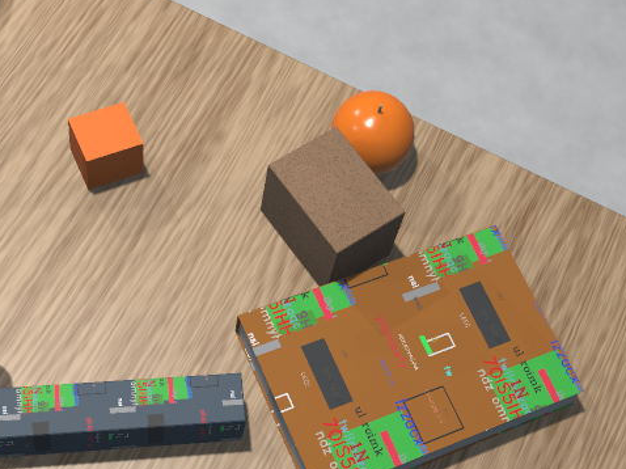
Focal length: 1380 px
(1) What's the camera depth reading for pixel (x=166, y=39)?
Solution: 118.4 centimetres.
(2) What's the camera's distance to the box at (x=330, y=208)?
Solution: 104.3 centimetres.
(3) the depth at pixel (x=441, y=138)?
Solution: 117.1 centimetres.
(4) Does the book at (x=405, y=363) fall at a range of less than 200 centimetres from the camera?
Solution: Yes.
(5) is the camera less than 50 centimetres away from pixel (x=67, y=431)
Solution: No.
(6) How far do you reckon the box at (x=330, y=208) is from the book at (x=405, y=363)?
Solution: 12.9 centimetres.
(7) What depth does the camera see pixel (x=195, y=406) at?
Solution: 99.1 centimetres.
